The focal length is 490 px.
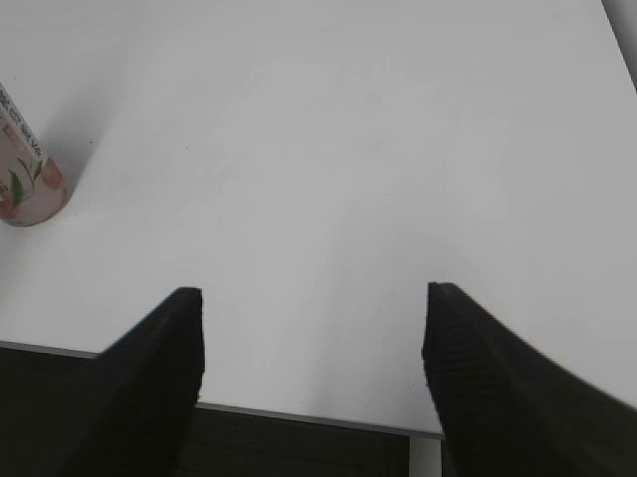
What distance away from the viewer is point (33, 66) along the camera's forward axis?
54.8 centimetres

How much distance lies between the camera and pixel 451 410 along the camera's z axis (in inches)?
4.05

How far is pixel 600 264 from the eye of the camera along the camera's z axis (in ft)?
1.30

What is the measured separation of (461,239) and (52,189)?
1.135 ft

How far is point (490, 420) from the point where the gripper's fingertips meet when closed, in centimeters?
4.9

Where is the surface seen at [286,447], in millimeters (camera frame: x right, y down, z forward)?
(-73, 479, 1035)

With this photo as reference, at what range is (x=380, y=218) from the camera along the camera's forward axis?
16.71 inches

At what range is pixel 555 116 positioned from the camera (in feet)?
1.63

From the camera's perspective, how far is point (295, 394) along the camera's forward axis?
1.110 feet

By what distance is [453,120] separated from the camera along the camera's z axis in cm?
49.4

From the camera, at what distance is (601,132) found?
482mm

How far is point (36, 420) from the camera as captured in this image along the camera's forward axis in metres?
0.07

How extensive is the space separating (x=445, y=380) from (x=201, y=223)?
344 mm

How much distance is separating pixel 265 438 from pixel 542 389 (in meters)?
1.08

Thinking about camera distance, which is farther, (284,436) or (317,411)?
(284,436)

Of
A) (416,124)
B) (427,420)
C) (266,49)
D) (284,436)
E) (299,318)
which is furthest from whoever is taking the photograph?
(284,436)

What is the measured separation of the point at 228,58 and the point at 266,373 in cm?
36.5

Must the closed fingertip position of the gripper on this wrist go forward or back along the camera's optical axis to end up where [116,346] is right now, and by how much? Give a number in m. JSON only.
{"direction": "back", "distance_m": 0.032}

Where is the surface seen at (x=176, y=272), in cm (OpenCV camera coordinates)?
(-11.6, 4.2, 39.5)

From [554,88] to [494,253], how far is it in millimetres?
229

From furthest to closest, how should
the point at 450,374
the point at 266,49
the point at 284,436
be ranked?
the point at 284,436
the point at 266,49
the point at 450,374

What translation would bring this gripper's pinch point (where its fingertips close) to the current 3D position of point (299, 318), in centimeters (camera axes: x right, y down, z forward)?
(-1.5, 4.9, 25.0)

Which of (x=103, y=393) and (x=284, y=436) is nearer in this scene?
(x=103, y=393)

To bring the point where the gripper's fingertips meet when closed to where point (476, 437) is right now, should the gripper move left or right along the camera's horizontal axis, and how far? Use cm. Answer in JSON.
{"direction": "right", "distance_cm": 3.0}

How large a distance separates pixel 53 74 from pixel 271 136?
10.34 inches

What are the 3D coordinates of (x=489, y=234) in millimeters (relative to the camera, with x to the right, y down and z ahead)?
(142, 11, 414)

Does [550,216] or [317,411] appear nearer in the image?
[317,411]
